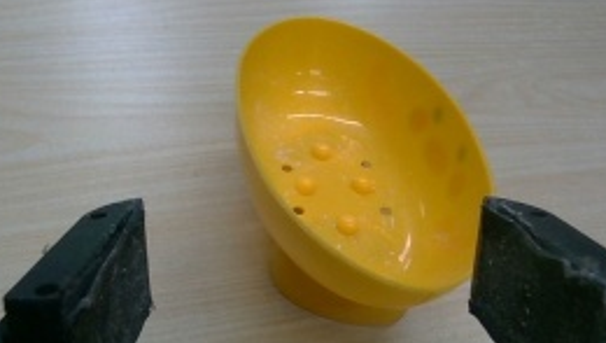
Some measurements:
> What is the Euclidean distance between point (269, 157) and point (43, 206)?
1: 8.6 centimeters
2: 15.8 centimeters
1
> What's the z-distance of point (19, 64) from the camera?
1: 13.1 centimeters
2: 24.1 centimeters
2
> I need the actual distance from point (448, 304) to point (597, 225), not the on-screen one.
1: 2.2 centimeters
2: 1.0 centimeters
3: 9.8 centimeters
4: 4.6 centimeters
3
